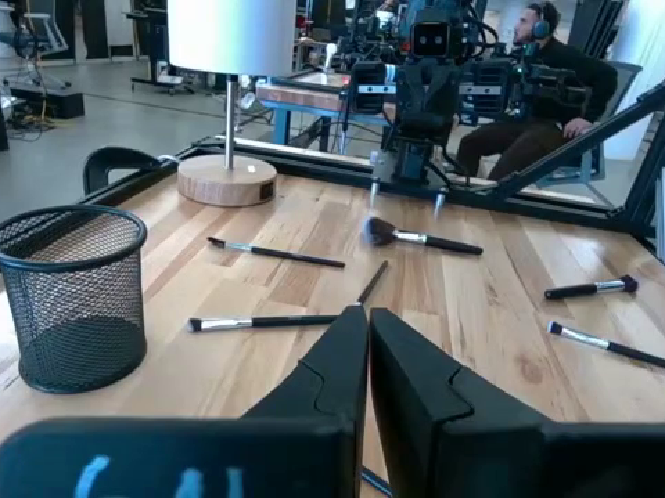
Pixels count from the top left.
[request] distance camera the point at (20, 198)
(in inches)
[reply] Seen from the camera, the point at (20, 198) lies at a depth of 99.5 in.
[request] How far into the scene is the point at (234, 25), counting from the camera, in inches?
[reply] The distance between the lens and the point at (234, 25) is 20.4 in.
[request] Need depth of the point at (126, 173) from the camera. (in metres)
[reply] The point at (126, 173) has a depth from the camera of 0.640 m.
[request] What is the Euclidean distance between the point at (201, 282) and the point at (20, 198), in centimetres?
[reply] Straight-line distance, the point at (201, 282) to the point at (20, 198): 268.4 cm.
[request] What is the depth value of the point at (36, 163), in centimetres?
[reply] The point at (36, 163) appears at a camera distance of 306.0 cm.
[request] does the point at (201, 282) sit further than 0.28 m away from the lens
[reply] yes
